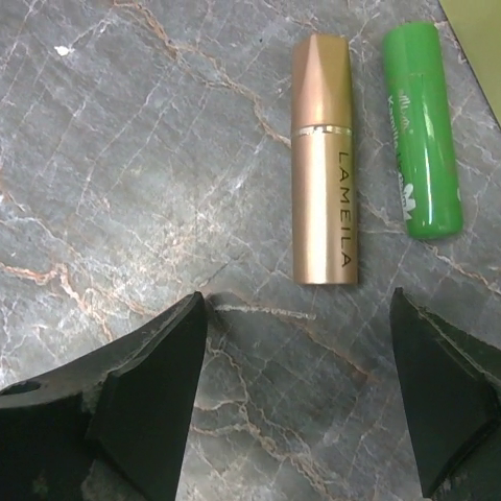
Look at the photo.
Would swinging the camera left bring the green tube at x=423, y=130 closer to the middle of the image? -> No.
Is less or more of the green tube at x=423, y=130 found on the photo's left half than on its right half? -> Less.
